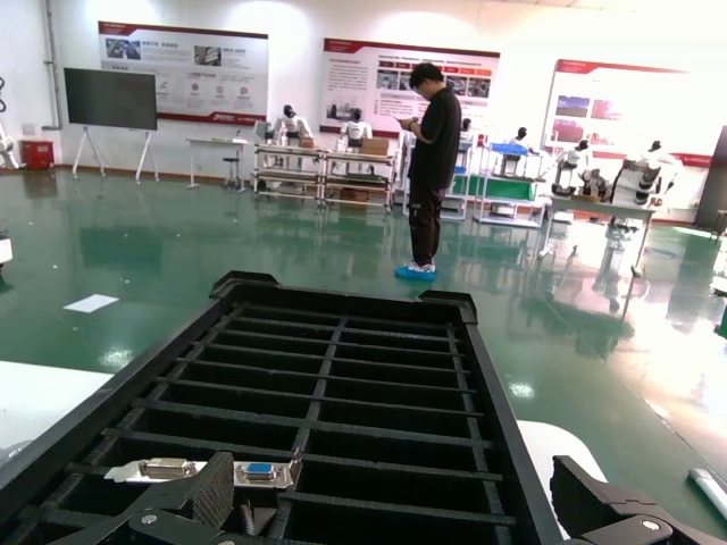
1. Between the black container at pixel 340,312 and point 393,131, which is nearer the lens? Tell me briefly.
The black container at pixel 340,312 is closest.
2. What's the range from the camera to point 219,471? Tell me briefly.
Around 0.14 m.
3. By what amount is point 365,95 deeper than point 579,502? Tell me briefly.
Just about 6.18 m.
4. From the camera, how far is point 699,485? Tell me briefly.
1.59 m, roughly.
5. Tell me if point 519,385 is nearer to the camera than 1 m. (yes/no)
No.
6. How far away does point 339,166 sit from the point where this was shot? Tell me briefly.
Approximately 6.15 m.
7. Tell me the distance between the black container at pixel 340,312 and point 393,131. Tell me briefly.
Somewhere around 6.21 m.
